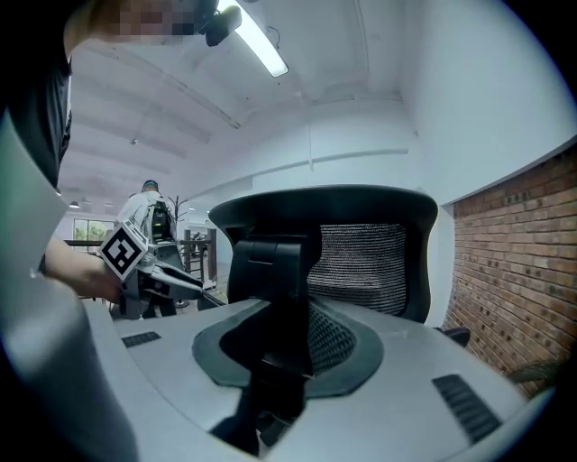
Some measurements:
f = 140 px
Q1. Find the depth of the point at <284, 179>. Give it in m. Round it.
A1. approx. 1.9 meters

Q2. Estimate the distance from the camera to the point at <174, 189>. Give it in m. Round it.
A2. approx. 3.8 meters

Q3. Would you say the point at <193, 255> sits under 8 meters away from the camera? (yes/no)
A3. yes

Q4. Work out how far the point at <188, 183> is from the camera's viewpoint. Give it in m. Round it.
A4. approx. 3.2 meters

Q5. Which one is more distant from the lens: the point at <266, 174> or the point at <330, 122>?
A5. the point at <266, 174>

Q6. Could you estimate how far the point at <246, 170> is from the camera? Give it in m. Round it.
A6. approx. 2.2 meters

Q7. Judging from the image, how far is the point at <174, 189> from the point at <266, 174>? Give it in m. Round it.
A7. approx. 4.1 meters

